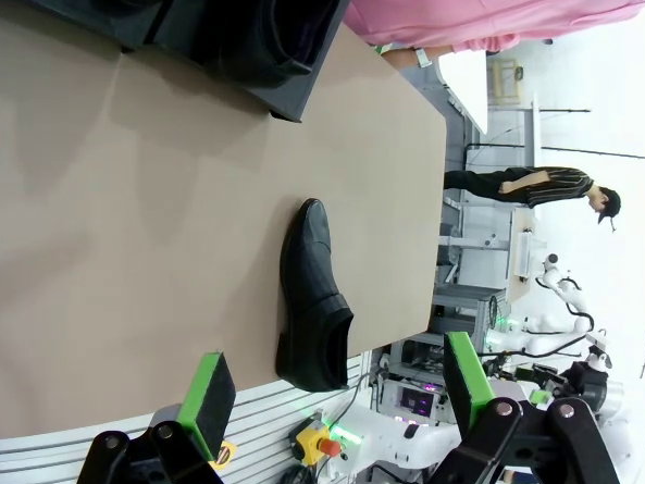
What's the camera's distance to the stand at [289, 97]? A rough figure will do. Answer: 0.44 metres
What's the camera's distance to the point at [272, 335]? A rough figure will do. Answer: 0.55 metres
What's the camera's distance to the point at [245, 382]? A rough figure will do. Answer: 0.51 metres
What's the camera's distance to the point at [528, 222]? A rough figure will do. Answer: 2.64 metres
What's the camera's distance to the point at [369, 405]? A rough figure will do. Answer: 1.08 metres
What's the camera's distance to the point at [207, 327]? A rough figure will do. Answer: 0.45 metres
